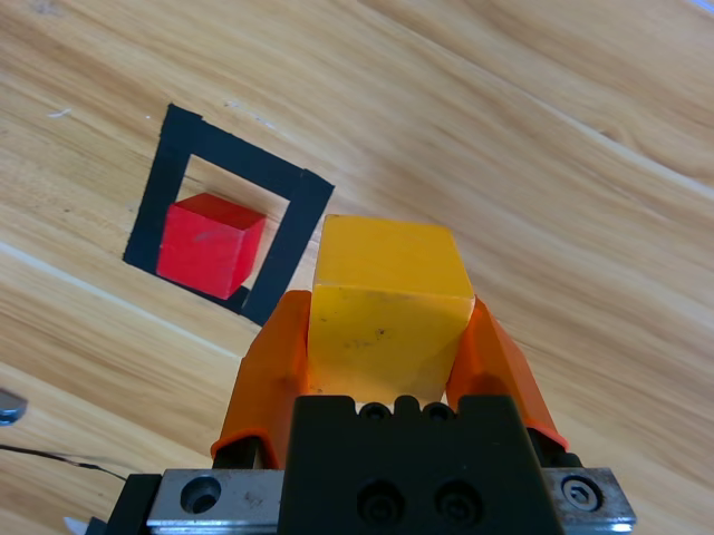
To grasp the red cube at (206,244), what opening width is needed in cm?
5.2
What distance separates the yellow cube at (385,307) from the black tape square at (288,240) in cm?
15.1
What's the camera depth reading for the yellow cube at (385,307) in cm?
12.0
